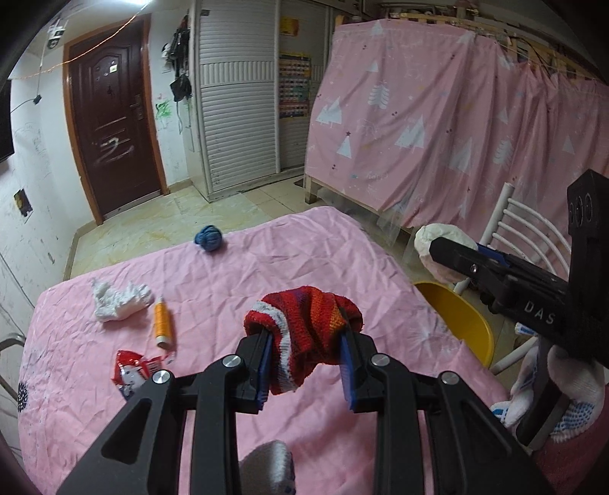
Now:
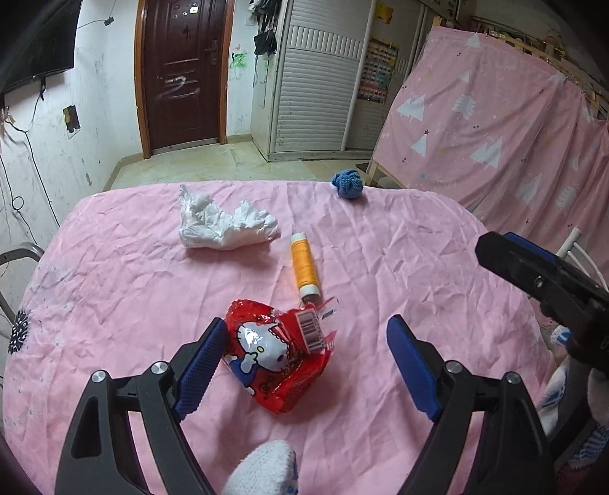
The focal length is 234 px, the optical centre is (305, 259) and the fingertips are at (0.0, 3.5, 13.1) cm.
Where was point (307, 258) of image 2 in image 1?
[160, 317]
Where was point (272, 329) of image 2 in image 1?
[139, 370]
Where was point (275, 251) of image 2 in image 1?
[150, 313]
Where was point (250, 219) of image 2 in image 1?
[131, 295]
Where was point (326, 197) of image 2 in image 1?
[193, 256]
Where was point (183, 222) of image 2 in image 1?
[95, 306]
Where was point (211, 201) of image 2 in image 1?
[110, 286]
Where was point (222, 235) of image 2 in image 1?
[115, 311]
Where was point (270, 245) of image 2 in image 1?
[148, 309]
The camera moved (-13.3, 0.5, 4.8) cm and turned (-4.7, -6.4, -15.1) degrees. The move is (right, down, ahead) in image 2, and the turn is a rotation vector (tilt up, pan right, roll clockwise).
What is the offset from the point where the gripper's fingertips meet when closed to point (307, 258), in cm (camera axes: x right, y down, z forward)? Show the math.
Same point in image 1: (160, 317)
Lens distortion: too large to triangulate
Depth by eye ≈ 17.1 cm
Right of the camera = (x − centre x) × depth ÷ focal length = (307 − 305) × 17.1 ÷ 234 = 0.1 cm
Down from the camera = (y − centre y) × depth ÷ focal length = (258 − 259) × 17.1 ÷ 234 = -0.1 cm
Offset = (right, down, depth) − fingertips = (0.1, -0.1, 17.1) − (0.0, 3.5, 13.1) = (0.1, -3.6, 4.0) cm
Between the fingers? no
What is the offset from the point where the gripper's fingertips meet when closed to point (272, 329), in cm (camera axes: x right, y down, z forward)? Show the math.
Same point in image 1: (139, 370)
Lens distortion: too large to triangulate
Depth by eye ≈ 11.2 cm
Right of the camera ≈ -1.7 cm
Down from the camera ≈ 3.5 cm
Offset = (right, down, depth) − fingertips = (-1.7, 3.5, 11.2) − (0.0, 3.5, 13.1) = (-1.7, 0.0, -1.9) cm
Between the fingers? yes
